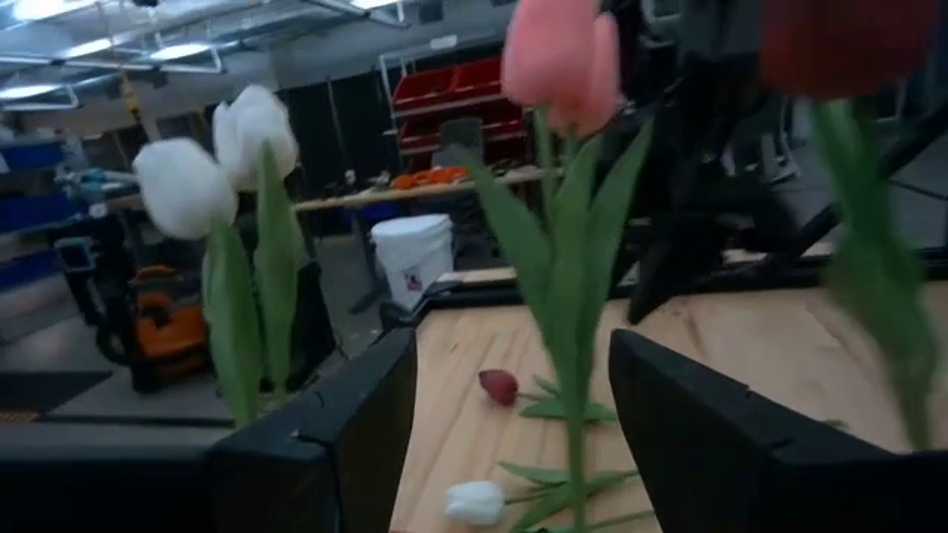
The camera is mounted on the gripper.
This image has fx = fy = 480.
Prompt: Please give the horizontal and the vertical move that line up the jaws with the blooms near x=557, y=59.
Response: Right 1.8 cm and up 6.8 cm

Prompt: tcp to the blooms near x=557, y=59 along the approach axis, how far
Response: Approx. 8.4 cm

